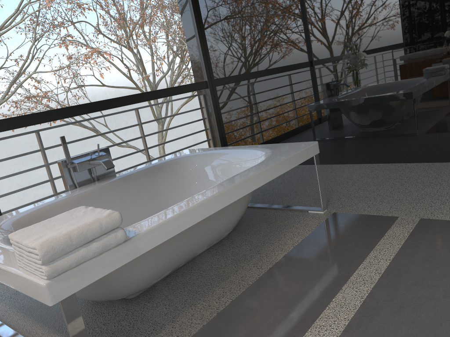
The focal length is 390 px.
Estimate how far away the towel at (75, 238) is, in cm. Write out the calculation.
Edges: (17, 260), (122, 219)
Physical size ≈ 42.5 cm
Apparent size = sqrt((122 - 17)^2 + (260 - 219)^2) = 113 px
Distance = focal length * physical size / apparent size = 390 * 42.5 / 113 = 146.7 cm
